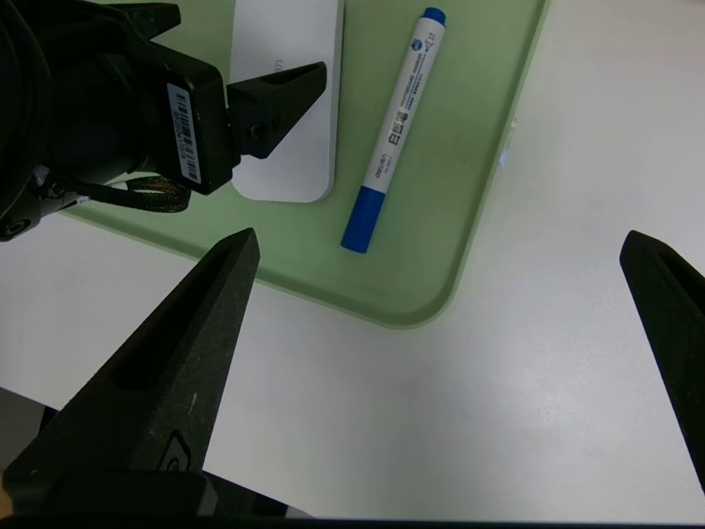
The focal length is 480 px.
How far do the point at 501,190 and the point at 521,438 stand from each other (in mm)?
152

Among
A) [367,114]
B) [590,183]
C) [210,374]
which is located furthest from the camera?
[367,114]

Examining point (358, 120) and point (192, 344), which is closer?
point (192, 344)

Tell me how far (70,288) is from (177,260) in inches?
3.40

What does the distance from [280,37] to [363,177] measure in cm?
9.0

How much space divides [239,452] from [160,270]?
134 millimetres

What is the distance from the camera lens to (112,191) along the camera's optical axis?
18.9cm

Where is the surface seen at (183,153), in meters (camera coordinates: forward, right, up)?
(0.196, -0.066, 0.044)

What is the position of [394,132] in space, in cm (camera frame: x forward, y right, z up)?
(27.3, 2.5, 7.6)

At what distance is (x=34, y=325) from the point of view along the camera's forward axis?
14.25 inches

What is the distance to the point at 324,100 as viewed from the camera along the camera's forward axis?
0.266 metres

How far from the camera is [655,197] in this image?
256mm

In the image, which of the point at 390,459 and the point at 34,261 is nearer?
the point at 390,459

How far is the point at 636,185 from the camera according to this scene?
0.258 metres

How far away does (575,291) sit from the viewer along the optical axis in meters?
0.270

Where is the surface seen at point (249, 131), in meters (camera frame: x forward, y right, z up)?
(0.196, -0.041, 0.054)

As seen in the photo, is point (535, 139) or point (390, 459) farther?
point (390, 459)

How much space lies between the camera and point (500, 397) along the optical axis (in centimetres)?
28.4

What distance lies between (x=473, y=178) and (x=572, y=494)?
0.201 meters

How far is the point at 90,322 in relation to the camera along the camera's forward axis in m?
0.350

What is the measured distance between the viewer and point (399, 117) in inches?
10.70

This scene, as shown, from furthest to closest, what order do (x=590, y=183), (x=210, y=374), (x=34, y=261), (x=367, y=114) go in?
(x=34, y=261)
(x=367, y=114)
(x=590, y=183)
(x=210, y=374)
